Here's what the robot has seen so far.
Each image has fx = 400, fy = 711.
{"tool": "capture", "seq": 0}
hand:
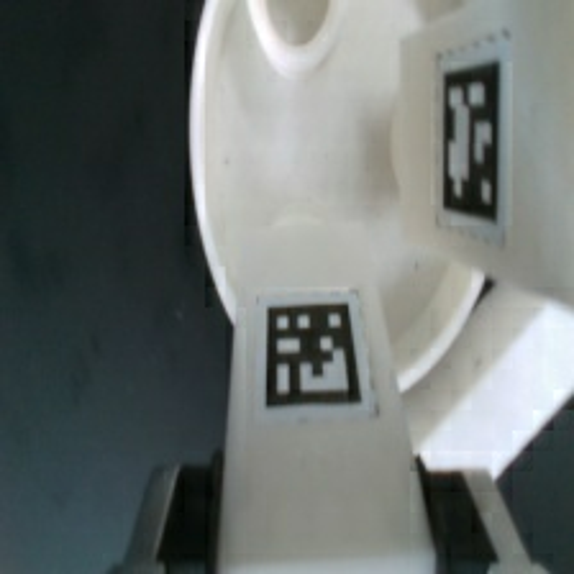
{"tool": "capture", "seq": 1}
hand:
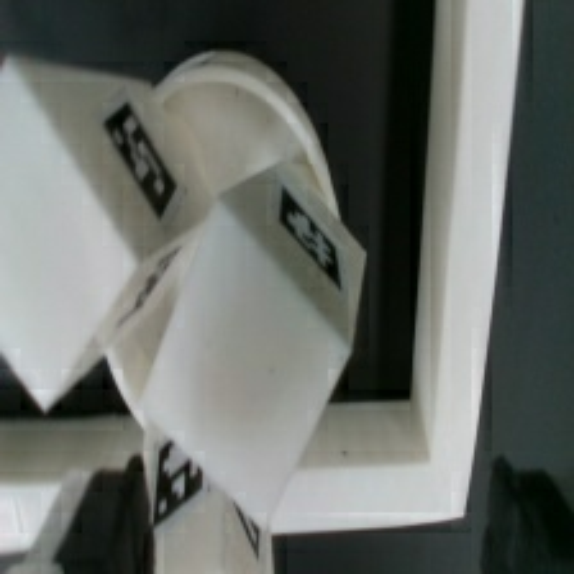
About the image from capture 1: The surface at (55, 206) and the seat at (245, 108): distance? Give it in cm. 8.8 cm
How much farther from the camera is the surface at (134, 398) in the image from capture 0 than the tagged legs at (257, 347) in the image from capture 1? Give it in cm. 8.0 cm
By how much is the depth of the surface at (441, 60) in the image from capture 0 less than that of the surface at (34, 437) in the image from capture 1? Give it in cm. 9.1 cm
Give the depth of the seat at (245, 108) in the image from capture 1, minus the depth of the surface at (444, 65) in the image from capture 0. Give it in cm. 5.8 cm
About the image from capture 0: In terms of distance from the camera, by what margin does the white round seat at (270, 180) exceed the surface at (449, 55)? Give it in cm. 4.8 cm
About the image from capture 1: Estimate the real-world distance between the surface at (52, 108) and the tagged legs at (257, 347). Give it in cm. 5.4 cm
